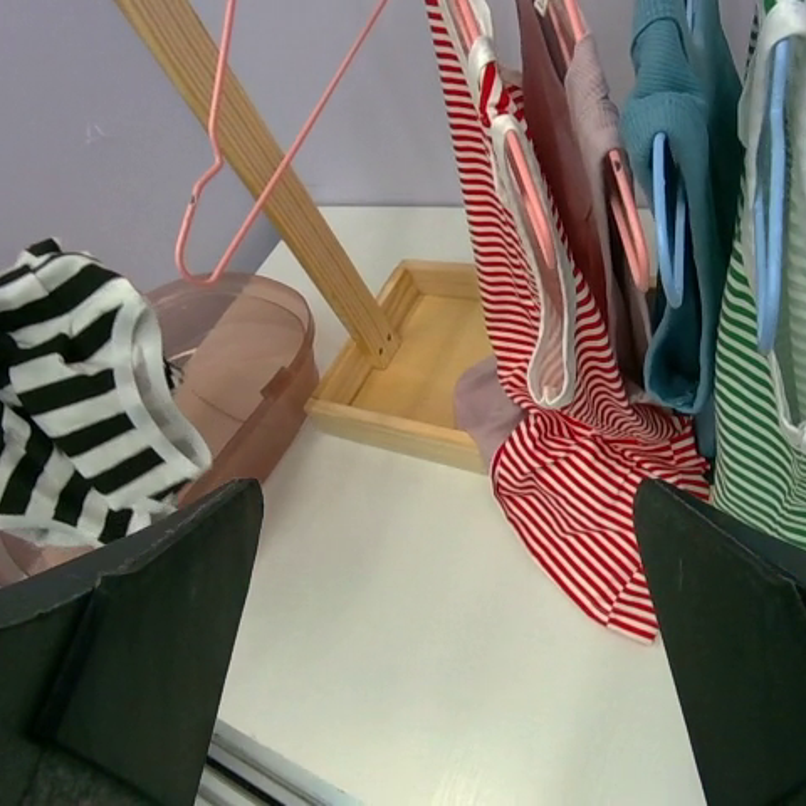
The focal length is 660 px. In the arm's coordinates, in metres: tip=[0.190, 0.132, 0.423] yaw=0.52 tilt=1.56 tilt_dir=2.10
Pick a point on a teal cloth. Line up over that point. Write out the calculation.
Teal cloth: pixel (687, 91)
Spot straight below the gripper: (657, 795)
Error right in the picture ≈ 0.086 m
Error up in the picture ≈ 0.155 m
Picture right, in the arm's axes = (cos(yaw), sin(yaw)) = (cos(0.52), sin(0.52)) = (0.868, 0.497)
Picture up, in the arm's axes = (-sin(yaw), cos(yaw)) = (-0.497, 0.868)
Move = error right * picture right + error up * picture up = 0.086 * (0.868, 0.497) + 0.155 * (-0.497, 0.868) = (-0.002, 0.177) m
Target = tip + move = (0.190, 0.132) + (-0.002, 0.177) = (0.188, 0.309) m
Length of the move = sqrt((-0.002)^2 + 0.177^2) = 0.177 m
Lined up before moving (within 0.02 m)? 0.177 >= 0.02, so no
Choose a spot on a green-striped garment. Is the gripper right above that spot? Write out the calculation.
Green-striped garment: pixel (803, 471)
Spot straight below the gripper: (657, 795)
Error right in the picture ≈ 0.109 m
Error up in the picture ≈ 0.086 m
Picture right, in the arm's axes = (cos(yaw), sin(yaw)) = (cos(0.52), sin(0.52)) = (0.868, 0.497)
Picture up, in the arm's axes = (-sin(yaw), cos(yaw)) = (-0.497, 0.868)
Move = error right * picture right + error up * picture up = 0.109 * (0.868, 0.497) + 0.086 * (-0.497, 0.868) = (0.052, 0.129) m
Target = tip + move = (0.190, 0.132) + (0.052, 0.129) = (0.242, 0.261) m
Length of the move = sqrt(0.052^2 + 0.129^2) = 0.139 m
Lined up (within 0.02 m)? 0.139 >= 0.02, so no
